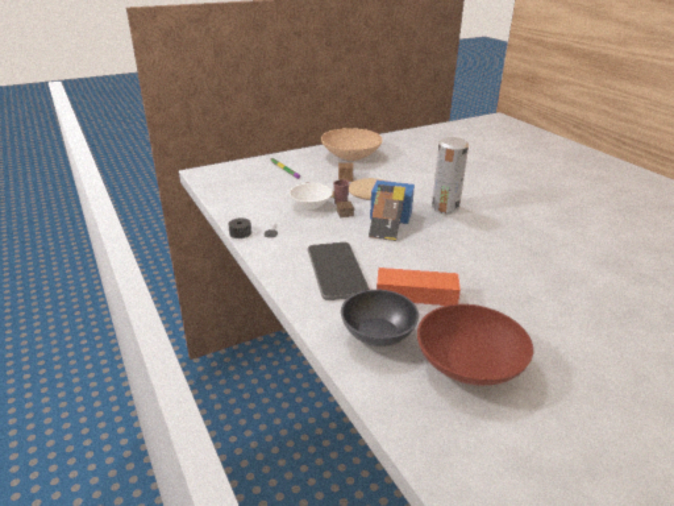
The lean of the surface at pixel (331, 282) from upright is 90 deg.
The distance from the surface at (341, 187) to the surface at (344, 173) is 0.12 m.
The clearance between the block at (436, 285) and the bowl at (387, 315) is 0.02 m.
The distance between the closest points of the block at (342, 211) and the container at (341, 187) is 0.02 m.
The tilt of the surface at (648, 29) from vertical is 0 deg.
